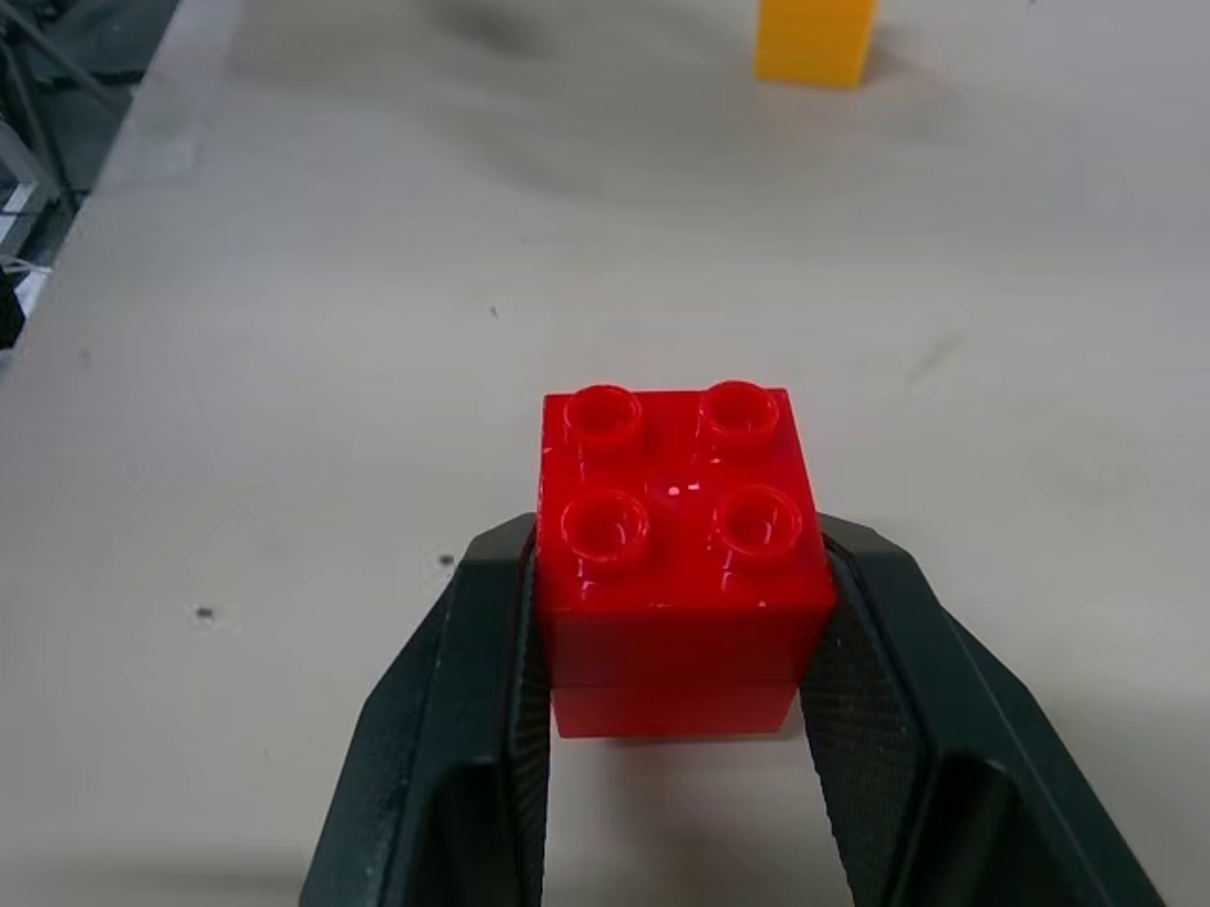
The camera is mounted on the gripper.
the red cube maximum length	4 centimetres
viewer distance to the red cube	8 centimetres
true width of the red cube	3 centimetres
